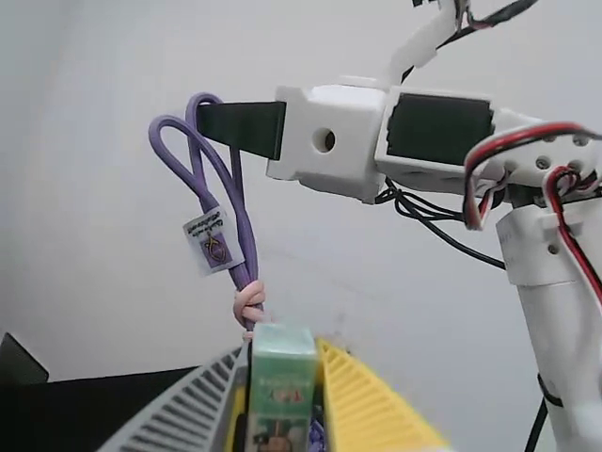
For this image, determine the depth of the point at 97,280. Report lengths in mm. 1218 mm
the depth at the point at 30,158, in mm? 1437 mm
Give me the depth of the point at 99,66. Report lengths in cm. 129.4 cm
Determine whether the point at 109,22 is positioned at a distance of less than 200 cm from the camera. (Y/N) Y
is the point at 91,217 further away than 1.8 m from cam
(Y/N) N
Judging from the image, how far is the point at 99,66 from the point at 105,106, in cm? 13.3 cm
